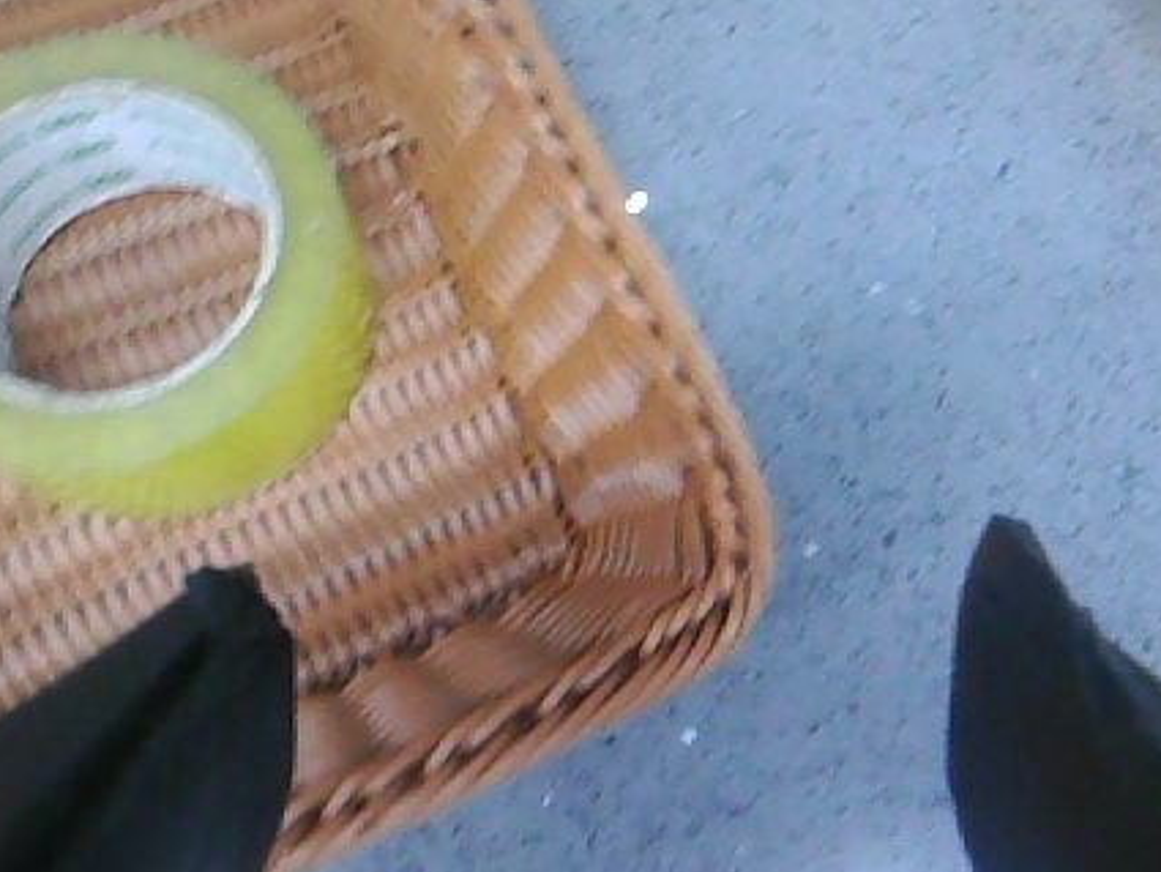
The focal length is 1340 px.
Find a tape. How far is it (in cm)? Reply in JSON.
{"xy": [61, 127], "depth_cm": 32.5}
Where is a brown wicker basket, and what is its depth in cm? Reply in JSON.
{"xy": [523, 545], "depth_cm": 33.4}
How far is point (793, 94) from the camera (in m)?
0.396
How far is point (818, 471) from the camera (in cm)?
35.7
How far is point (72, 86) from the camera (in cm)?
32.0
